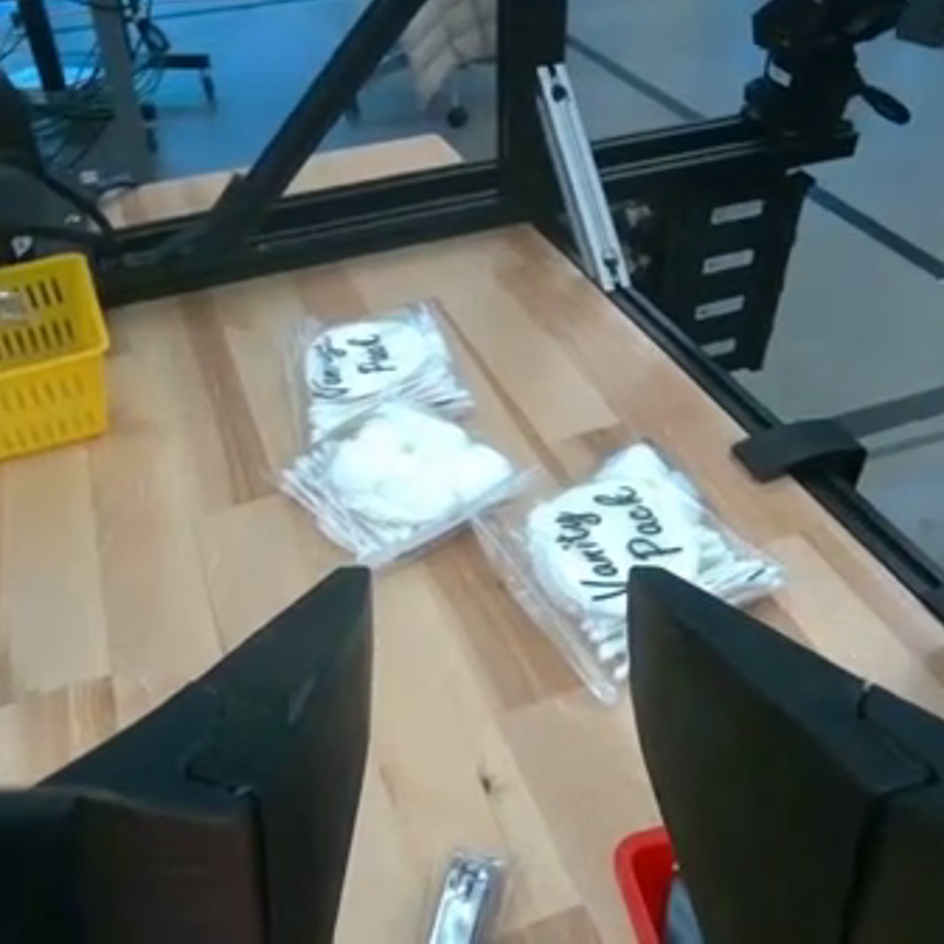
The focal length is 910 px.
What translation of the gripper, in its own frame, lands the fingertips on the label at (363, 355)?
4.6 cm to the left; 6.3 cm down; 37.2 cm forward.

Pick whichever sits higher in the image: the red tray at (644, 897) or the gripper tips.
The gripper tips.

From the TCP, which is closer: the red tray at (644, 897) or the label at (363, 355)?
The red tray.

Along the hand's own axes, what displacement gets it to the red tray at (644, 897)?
4.5 cm to the right; 13.4 cm down; 8.4 cm forward.

